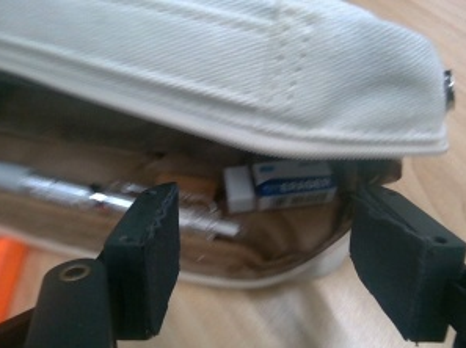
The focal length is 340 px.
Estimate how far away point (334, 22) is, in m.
0.08
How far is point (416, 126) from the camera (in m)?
0.09
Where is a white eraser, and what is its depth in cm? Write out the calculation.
Position in the image: (240, 193)
Opposite edges: (236, 166), (242, 210)
Size in pixels = √((242 − 236)² + (210 − 166)²) = 44 px
Real size ≈ 1.9 cm
Depth = focal length × real size / size in pixels = 340 × 1.9 / 44 = 14.7 cm
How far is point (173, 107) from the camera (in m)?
0.09
